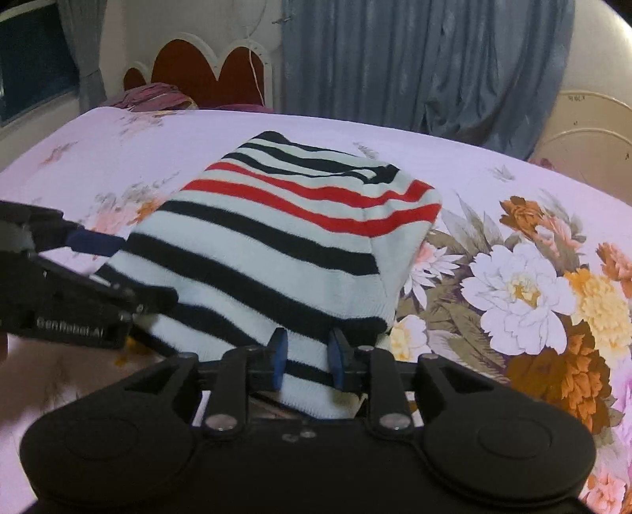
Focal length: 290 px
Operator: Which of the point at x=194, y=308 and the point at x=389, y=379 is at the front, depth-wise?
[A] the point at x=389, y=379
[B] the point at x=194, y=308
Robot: [A] the point at x=389, y=379
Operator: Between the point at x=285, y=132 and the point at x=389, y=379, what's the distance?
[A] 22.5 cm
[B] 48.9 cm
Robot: [B] 48.9 cm
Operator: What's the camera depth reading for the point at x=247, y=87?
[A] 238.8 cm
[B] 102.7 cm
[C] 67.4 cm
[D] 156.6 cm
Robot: [D] 156.6 cm
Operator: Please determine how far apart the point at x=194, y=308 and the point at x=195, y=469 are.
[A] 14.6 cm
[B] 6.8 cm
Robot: [A] 14.6 cm
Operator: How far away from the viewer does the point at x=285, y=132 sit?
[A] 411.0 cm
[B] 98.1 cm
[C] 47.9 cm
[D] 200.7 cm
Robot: [C] 47.9 cm
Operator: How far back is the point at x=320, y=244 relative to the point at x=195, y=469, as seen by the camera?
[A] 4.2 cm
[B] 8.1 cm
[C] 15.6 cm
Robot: [C] 15.6 cm
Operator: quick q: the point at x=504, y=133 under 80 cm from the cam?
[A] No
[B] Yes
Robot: [A] No
